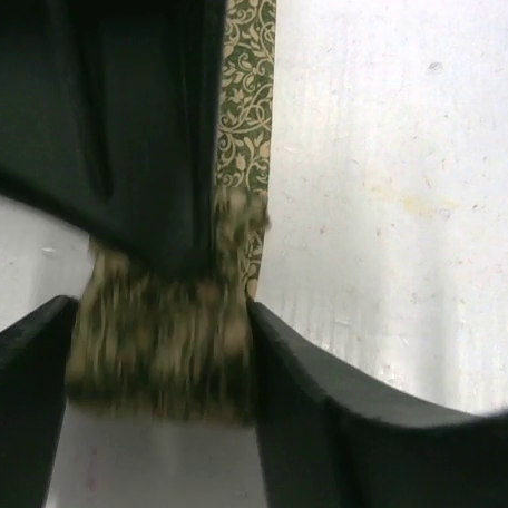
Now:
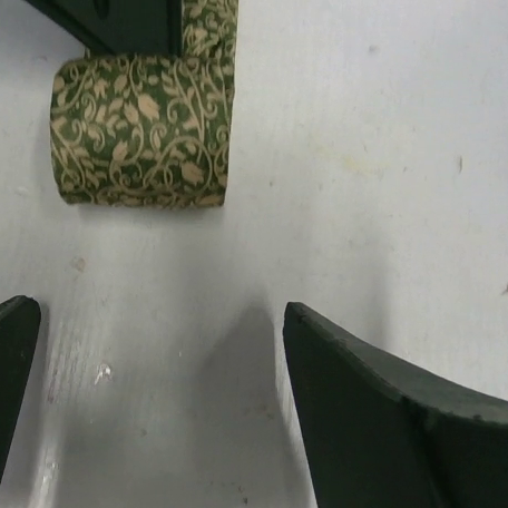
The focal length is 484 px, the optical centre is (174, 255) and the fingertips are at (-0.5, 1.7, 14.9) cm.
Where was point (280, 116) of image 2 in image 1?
[329, 152]
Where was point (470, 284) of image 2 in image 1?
out of view
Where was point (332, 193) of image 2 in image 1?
[392, 239]
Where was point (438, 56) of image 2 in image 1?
out of view
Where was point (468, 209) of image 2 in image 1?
out of view
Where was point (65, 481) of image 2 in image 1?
out of view
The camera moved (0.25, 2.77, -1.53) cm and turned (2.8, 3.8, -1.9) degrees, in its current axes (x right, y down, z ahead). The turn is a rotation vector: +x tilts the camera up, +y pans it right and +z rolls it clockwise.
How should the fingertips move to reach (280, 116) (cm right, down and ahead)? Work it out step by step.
Match in image 1: (329, 152)
Lens distortion: small
Without the rotation = (329, 152) rotated by (-2.8, -3.8, 1.9) degrees = (296, 183)
Parallax in y = 183 − 116 = 67 px
Pixels from centre = 183 − 255 = -72 px
Depth = (focal length × move down − pixels from centre × move ahead) / parallax = (484 × 2.77 − (-72) × (-1.53)) / 67 = (1340.68 − 110.16) / 67 = 1230.52 / 67 = 18.4 cm
Right of the camera = (x − centre x) × depth / focal length = (280 − 174) × 18.4 / 484 = 4.0 cm
Down from the camera = (y − centre y) × depth / focal length = (116 − 255) × 18.4 / 484 = -5.3 cm
Offset = (right, down, depth) − fingertips = (4.0, -5.3, 18.4) − (-0.5, 1.7, 14.9) = (4.5, -7.0, 3.5) cm
Would closing now pinch that exact spot? no
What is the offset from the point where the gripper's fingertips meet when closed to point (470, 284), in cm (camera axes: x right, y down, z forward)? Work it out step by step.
Match in image 1: out of view, so can't triangulate
Estimated depth ≈ 17.4 cm
Right of the camera ≈ 10.8 cm
Down from the camera ≈ 1.1 cm
Offset = (right, down, depth) − fingertips = (10.8, 1.1, 17.4) − (-0.5, 1.7, 14.9) = (11.3, -0.6, 2.5) cm
Would closing now pinch that exact spot? no
